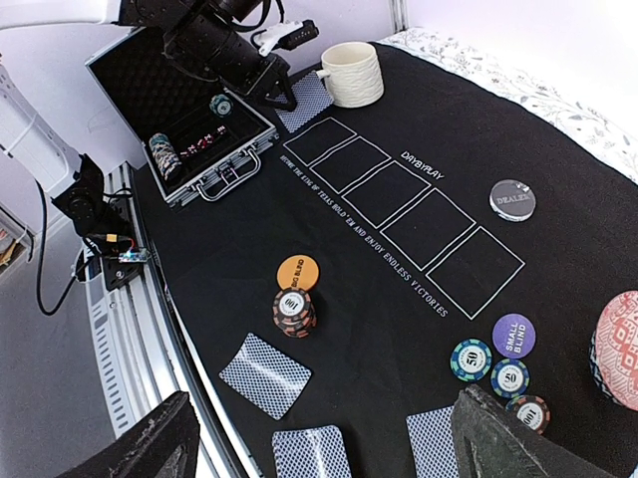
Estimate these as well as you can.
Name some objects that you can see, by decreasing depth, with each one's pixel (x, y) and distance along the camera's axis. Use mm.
1. stack of poker chips: [209, 139], 556 mm
2. silver metal case: [148, 93], 527 mm
3. stack of poker chips: [168, 163], 513 mm
4. white mug: [351, 72], 486 mm
5. black poker mat: [439, 209], 395 mm
6. orange big blind button: [297, 271], 388 mm
7. stack of poker chips: [294, 314], 334 mm
8. green poker chip: [471, 359], 288 mm
9. green poker chip: [510, 377], 270 mm

